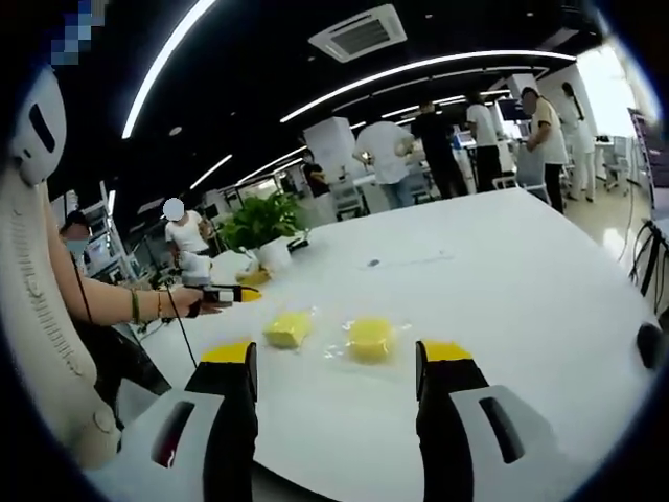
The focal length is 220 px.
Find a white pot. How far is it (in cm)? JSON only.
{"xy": [273, 255], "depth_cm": 89.2}
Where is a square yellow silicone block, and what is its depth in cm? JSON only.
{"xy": [286, 334], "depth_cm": 42.3}
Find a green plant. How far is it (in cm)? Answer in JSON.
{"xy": [266, 220], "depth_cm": 84.3}
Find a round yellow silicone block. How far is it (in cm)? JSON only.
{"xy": [370, 335], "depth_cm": 34.6}
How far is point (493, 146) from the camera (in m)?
1.810
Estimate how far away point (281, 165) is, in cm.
517.4
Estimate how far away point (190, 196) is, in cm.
482.1
